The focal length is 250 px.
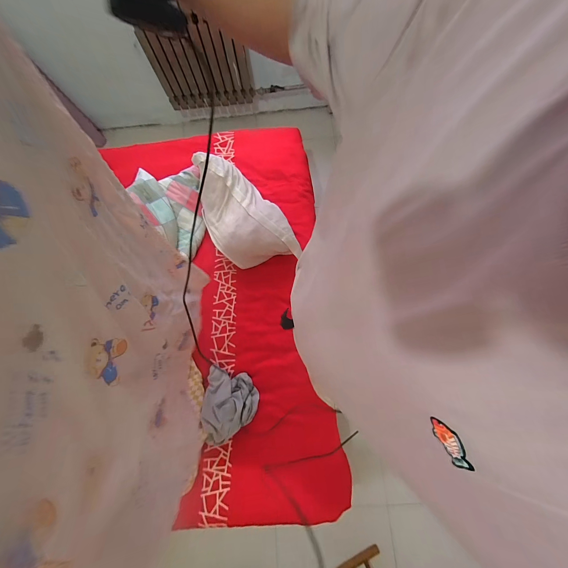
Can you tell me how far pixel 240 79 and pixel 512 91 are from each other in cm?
209.7

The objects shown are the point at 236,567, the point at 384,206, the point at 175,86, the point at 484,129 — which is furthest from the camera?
the point at 175,86

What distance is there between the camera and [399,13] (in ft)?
0.710

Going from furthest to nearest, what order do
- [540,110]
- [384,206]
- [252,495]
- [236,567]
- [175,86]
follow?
[175,86], [236,567], [252,495], [384,206], [540,110]

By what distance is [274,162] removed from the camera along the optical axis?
52.29 inches

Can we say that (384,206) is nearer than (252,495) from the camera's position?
Yes

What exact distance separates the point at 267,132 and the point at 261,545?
92.43 inches

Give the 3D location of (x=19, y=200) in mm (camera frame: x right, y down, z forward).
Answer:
(-228, -72, 215)

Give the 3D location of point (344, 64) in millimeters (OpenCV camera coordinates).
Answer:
(64, -234, 265)

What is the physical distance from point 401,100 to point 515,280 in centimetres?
19.5

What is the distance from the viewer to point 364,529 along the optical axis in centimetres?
131.4

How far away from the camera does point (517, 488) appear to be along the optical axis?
0.150m

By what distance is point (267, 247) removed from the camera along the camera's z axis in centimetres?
109.5

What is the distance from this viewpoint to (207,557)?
1402 millimetres

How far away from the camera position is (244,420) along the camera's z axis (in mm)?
995

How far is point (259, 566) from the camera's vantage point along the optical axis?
136.9 centimetres

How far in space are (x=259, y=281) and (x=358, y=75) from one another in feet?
3.101

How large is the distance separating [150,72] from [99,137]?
739 millimetres

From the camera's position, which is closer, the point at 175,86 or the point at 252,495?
the point at 252,495

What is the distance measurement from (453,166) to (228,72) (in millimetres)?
2021

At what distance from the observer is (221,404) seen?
0.986 metres

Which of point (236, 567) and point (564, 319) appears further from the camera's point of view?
point (236, 567)

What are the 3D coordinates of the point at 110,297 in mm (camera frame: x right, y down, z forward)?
(-295, 23, 422)
